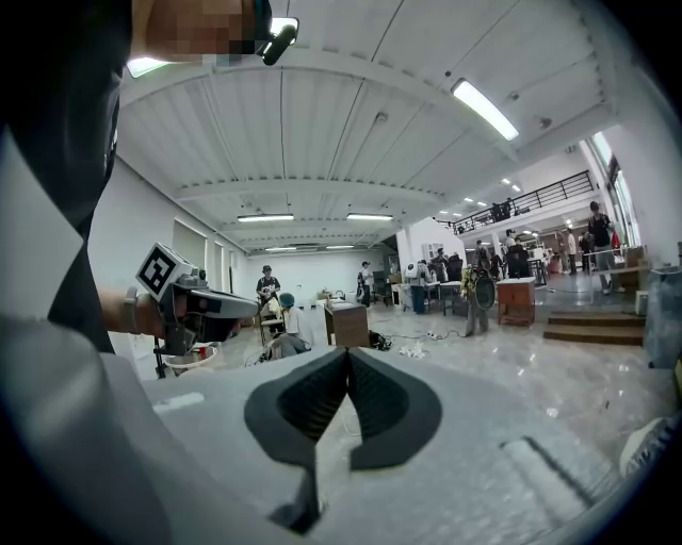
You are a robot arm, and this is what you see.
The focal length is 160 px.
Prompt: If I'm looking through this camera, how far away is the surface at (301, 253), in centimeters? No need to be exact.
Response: 508

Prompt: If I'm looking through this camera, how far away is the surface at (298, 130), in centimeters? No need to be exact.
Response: 154

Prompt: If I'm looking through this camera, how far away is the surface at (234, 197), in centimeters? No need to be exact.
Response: 265

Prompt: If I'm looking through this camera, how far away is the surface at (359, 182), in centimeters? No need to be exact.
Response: 279

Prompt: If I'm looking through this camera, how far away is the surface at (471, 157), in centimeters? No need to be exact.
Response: 199

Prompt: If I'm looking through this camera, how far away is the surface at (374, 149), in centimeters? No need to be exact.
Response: 199

